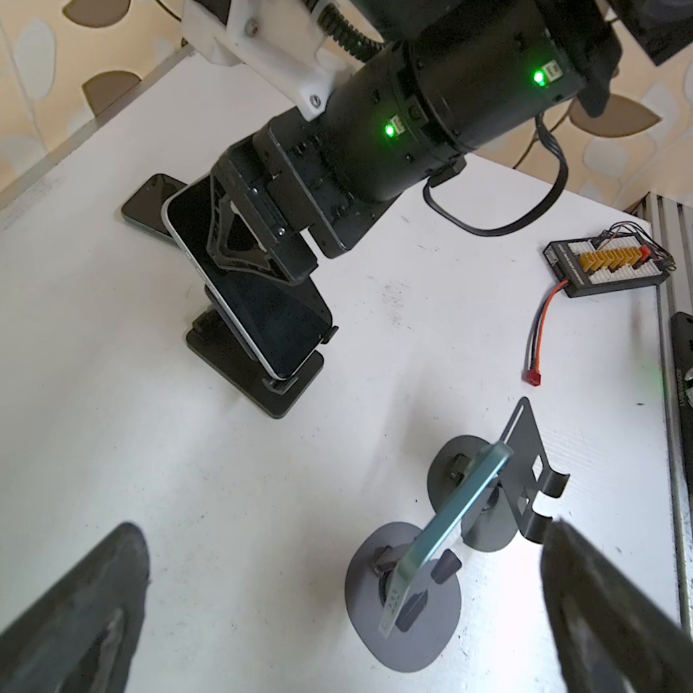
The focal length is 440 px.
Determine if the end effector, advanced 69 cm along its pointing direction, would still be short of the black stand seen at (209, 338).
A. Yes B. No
B.

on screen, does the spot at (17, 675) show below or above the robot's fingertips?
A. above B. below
B.

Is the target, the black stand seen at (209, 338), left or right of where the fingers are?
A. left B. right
A.

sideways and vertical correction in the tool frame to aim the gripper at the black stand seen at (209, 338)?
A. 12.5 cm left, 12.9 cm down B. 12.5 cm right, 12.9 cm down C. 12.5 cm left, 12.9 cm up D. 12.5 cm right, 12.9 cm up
A.

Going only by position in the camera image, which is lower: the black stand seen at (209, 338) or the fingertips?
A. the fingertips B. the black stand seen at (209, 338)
A.

